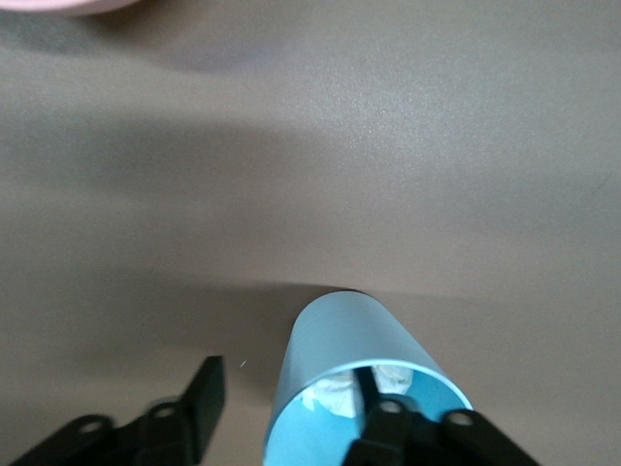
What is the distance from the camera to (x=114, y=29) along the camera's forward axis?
16.1cm

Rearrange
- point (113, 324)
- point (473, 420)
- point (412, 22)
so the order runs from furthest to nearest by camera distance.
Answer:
point (113, 324)
point (412, 22)
point (473, 420)

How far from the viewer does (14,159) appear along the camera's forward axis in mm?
173

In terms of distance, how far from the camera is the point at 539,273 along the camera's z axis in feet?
0.656

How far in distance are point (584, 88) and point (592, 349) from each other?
144 mm

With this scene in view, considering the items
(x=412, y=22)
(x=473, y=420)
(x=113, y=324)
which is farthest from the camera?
(x=113, y=324)

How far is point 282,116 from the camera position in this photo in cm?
17.4

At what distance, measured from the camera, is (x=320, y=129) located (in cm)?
17.6

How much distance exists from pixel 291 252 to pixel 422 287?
0.236 feet

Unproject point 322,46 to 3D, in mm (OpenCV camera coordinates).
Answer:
(4, -84, 167)

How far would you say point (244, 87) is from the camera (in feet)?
0.557

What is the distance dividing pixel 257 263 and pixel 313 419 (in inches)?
3.09

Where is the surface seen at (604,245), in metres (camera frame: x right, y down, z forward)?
(0.155, 0.006, 0.198)

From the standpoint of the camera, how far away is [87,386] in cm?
20.6

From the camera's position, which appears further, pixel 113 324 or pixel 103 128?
pixel 113 324

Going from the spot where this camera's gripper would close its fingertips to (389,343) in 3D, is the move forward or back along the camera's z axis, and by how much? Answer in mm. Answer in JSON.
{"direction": "back", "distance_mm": 27}

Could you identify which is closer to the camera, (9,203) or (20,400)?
(9,203)

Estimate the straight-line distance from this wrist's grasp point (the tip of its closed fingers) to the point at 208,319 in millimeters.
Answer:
58

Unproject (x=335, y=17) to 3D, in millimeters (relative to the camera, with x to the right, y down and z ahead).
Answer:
(10, -95, 164)

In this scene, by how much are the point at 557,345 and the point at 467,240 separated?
87 mm

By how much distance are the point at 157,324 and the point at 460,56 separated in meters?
0.199

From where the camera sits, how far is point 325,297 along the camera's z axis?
19.3 cm

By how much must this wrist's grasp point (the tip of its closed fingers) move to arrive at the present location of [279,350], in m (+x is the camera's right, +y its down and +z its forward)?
(-0.007, 0.004, 0.041)

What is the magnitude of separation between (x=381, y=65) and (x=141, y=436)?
16.8cm

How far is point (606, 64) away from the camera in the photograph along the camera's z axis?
0.174m

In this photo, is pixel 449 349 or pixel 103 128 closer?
pixel 103 128

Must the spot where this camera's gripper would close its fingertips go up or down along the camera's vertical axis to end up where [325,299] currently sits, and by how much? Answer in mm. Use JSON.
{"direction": "up", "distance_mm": 27}
